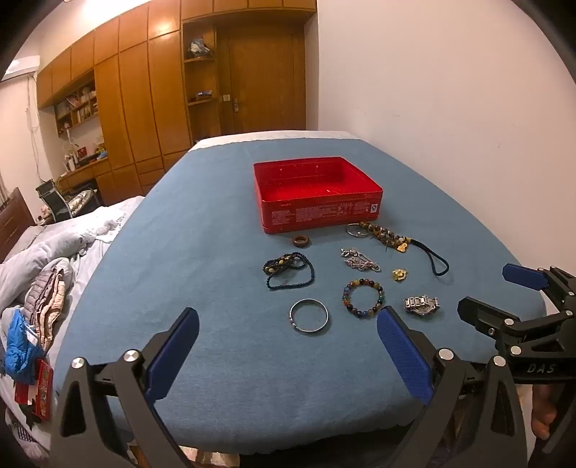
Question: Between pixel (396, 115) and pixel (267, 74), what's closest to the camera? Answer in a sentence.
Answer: That would be pixel (396, 115).

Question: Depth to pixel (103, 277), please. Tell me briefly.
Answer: Maybe 0.32 m.

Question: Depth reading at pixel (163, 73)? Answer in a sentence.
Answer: The depth is 1.42 m.

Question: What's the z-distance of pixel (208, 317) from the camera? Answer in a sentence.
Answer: The depth is 0.27 m.

